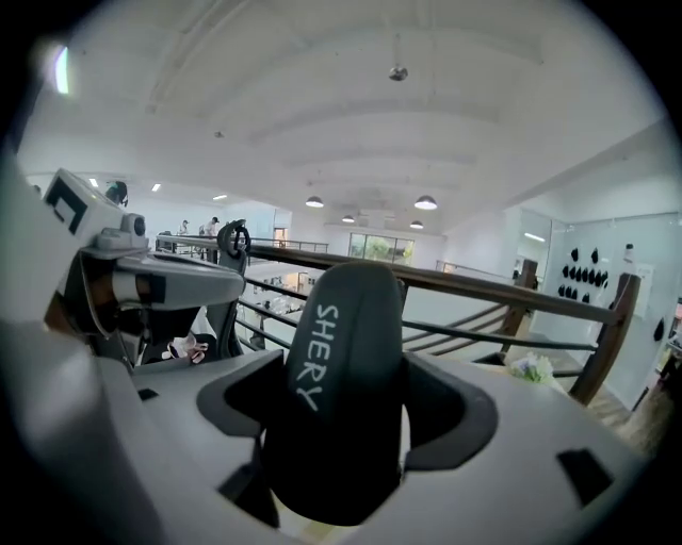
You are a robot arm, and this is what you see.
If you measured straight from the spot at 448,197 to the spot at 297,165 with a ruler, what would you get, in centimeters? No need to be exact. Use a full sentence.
The 3D distance between the spot at 448,197 and the spot at 297,165 comes to 550 cm.
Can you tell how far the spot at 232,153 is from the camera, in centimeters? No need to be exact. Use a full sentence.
From the viewpoint of this photo, the spot at 232,153 is 329 cm away.
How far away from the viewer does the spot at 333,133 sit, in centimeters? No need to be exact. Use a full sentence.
The spot at 333,133 sits 312 cm from the camera.
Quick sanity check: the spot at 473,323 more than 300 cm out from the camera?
nope
